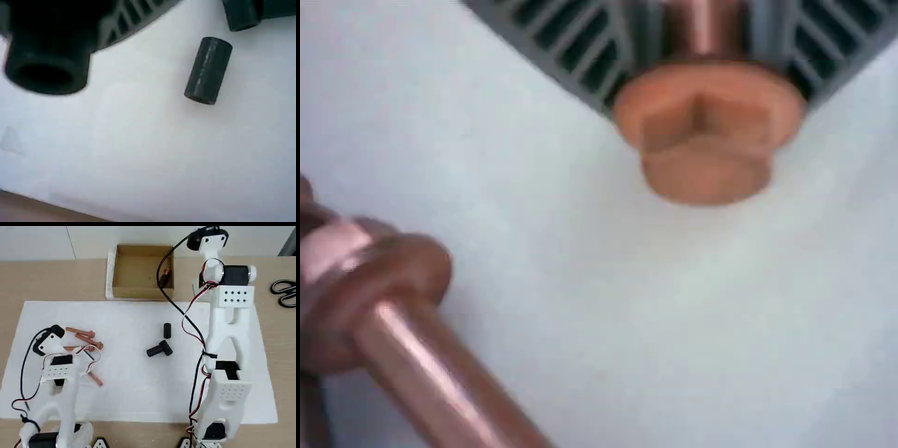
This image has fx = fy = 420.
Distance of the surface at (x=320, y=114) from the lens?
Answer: 10.4 cm
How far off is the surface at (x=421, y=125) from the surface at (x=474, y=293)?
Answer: 5.0 cm
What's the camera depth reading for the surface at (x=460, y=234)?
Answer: 11.9 cm
